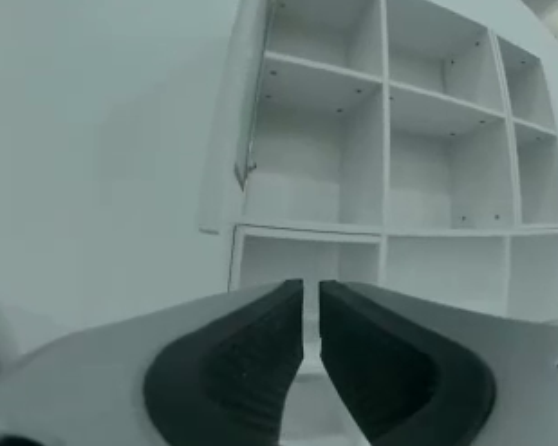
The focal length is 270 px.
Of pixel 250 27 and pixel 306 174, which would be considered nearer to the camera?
pixel 250 27

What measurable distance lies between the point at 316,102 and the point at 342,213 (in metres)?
0.300

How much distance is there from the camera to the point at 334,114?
693mm

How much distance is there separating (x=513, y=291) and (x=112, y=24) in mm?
1629

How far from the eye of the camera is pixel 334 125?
714 mm

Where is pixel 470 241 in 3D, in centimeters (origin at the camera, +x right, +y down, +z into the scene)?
(63.7, 9.2, 80.9)

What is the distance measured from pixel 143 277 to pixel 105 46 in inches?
25.77

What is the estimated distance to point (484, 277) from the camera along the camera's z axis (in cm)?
82.3

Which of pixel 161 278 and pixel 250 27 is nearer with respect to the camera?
pixel 250 27

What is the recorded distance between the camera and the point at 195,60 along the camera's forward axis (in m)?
0.666

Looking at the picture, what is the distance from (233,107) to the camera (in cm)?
16.4

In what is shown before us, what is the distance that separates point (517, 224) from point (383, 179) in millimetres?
416

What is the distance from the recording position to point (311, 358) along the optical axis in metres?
0.521

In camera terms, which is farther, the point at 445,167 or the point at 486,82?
the point at 445,167

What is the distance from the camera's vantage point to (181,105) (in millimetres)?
669

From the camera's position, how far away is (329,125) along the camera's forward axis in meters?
0.712

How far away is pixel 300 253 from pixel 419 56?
0.788 meters

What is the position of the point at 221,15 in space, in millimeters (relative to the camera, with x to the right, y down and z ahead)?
(-197, -613, 667)

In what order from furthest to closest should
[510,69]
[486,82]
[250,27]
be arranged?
[510,69], [486,82], [250,27]

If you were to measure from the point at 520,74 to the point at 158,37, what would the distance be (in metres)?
1.266

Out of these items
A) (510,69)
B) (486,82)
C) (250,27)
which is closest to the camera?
(250,27)

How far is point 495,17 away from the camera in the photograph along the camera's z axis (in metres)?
0.844

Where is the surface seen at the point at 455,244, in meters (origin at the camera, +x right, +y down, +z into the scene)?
(0.568, 0.096, 0.798)
